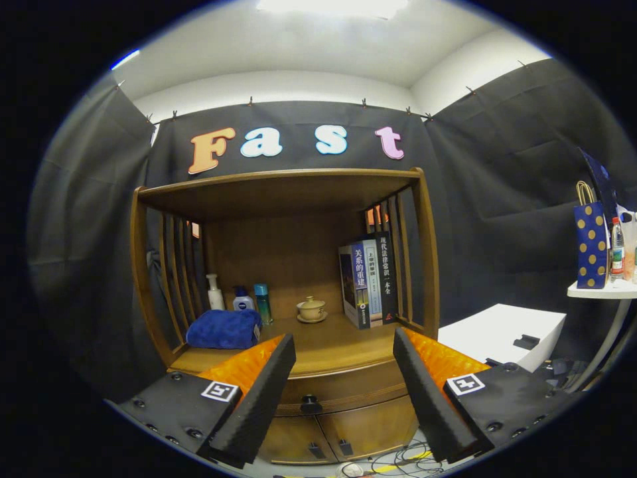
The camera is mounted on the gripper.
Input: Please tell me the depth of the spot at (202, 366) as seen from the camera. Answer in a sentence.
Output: The picture puts the spot at (202, 366) at a depth of 33.6 centimetres.
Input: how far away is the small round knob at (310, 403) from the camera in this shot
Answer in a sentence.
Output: From the viewpoint of this photo, the small round knob at (310, 403) is 29.8 centimetres away.
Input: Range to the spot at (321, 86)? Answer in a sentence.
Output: In camera coordinates, the spot at (321, 86) has a depth of 125.1 centimetres.
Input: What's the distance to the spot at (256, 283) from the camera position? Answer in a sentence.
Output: The picture puts the spot at (256, 283) at a depth of 71.2 centimetres.
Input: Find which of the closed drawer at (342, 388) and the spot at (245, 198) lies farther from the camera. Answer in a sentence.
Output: Comparing how far the closed drawer at (342, 388) and the spot at (245, 198) are from the camera, the farther is the spot at (245, 198).
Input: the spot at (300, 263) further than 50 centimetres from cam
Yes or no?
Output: Yes.
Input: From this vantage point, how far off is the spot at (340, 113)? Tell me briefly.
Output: The scene depth at the spot at (340, 113) is 118.7 centimetres.
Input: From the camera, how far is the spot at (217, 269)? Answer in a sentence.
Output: Looking through the camera, the spot at (217, 269) is about 69.8 centimetres away.
